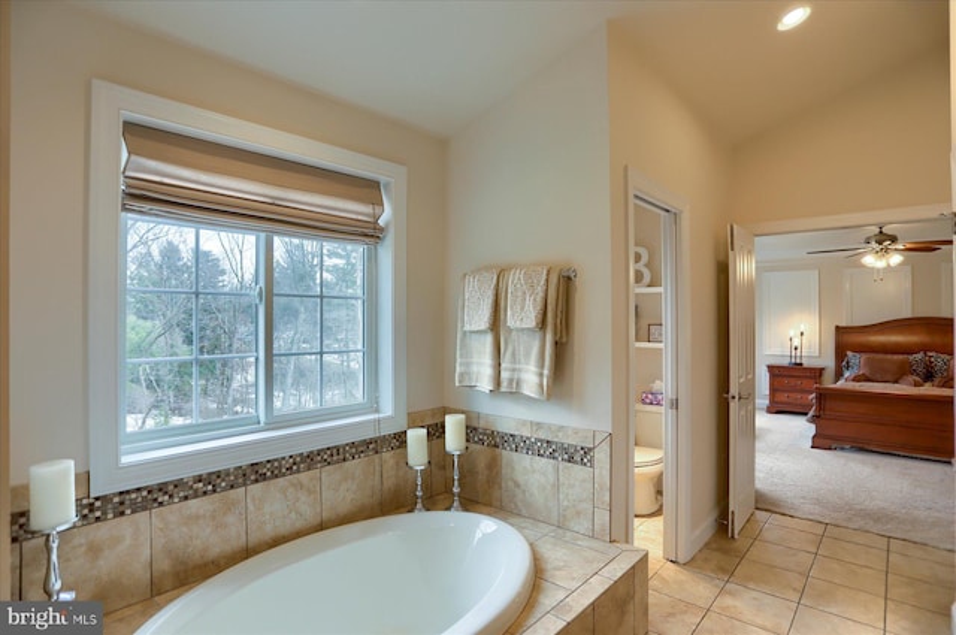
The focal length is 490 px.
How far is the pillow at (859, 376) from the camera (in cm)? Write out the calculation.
Endpoints: (843, 379), (870, 378)
True size ≈ 34.4 cm
Apparent size = √((870 − 843)² + (379 − 378)²) = 27 px
Depth = focal length × true size ÷ apparent size = 490 × 34.4 ÷ 27 = 624.3 cm
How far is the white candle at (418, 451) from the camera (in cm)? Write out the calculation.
Endpoints: (416, 427), (417, 469)
True size ≈ 19.5 cm
Apparent size = √((417 − 416)² + (469 − 427)²) = 42 px
Depth = focal length × true size ÷ apparent size = 490 × 19.5 ÷ 42 = 227.5 cm
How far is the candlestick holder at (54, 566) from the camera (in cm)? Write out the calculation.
Endpoints: (57, 525), (60, 601)
True size ≈ 20.7 cm
Apparent size = √((60 − 57)² + (601 − 525)²) = 76 px
Depth = focal length × true size ÷ apparent size = 490 × 20.7 ÷ 76 = 133.5 cm
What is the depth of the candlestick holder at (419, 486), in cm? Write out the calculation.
Endpoints: (418, 466), (418, 512)
True size ≈ 21.7 cm
Apparent size = 512 − 466 = 46 px
Depth = focal length × true size ÷ apparent size = 490 × 21.7 ÷ 46 = 231.2 cm
